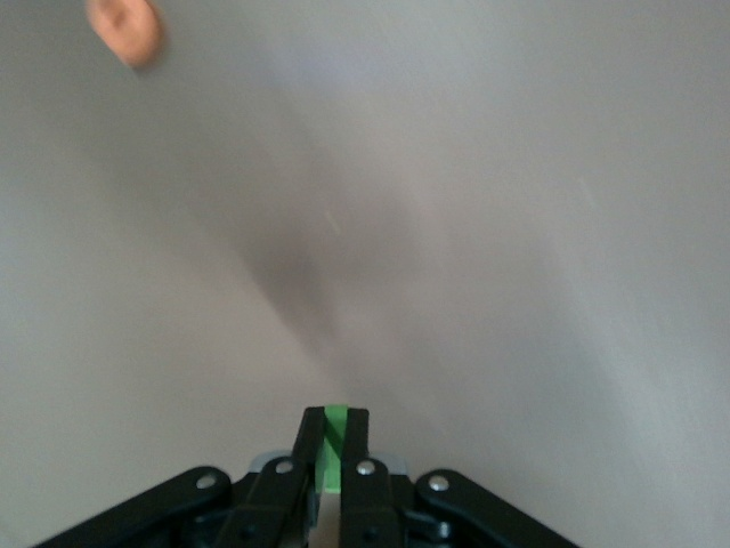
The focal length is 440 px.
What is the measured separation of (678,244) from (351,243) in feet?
0.435

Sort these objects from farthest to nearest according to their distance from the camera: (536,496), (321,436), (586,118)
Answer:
(536,496) → (586,118) → (321,436)

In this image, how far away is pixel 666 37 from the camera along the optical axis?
0.156 m

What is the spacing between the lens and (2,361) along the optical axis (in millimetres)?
245

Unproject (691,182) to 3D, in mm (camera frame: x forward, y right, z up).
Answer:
(168, 124, 36)

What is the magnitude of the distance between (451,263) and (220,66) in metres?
0.127

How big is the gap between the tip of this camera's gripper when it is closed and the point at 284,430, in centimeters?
7.6

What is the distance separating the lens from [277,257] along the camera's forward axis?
0.202 metres

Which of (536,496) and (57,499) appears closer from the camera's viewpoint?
(536,496)

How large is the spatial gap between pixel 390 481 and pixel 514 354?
3.97 inches

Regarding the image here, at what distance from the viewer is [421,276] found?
19.4 centimetres

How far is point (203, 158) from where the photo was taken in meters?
0.194

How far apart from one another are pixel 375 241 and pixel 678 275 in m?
0.125

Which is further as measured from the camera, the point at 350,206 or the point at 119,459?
the point at 119,459

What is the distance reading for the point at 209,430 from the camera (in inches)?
9.31

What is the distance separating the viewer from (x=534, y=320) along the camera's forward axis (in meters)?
0.192

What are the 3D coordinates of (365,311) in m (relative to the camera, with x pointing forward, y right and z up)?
(0.203, -0.001, -0.016)

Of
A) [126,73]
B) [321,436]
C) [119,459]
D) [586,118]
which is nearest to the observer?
[321,436]

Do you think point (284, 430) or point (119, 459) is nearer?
point (284, 430)

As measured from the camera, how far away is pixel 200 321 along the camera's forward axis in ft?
0.715

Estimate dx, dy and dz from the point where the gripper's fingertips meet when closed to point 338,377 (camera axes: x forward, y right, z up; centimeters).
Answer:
(5.1, -0.4, 1.0)

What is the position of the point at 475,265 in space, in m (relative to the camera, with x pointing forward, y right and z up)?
(0.190, 0.046, 0.004)

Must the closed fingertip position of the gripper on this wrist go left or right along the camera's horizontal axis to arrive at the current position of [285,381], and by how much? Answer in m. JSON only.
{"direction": "left", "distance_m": 0.030}

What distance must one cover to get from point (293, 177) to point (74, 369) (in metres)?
0.166

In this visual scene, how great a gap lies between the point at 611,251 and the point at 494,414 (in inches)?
3.55

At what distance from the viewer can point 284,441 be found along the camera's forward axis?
0.758 ft

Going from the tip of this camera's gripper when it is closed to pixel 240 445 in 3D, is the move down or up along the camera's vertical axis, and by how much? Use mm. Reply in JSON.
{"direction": "down", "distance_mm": 32}
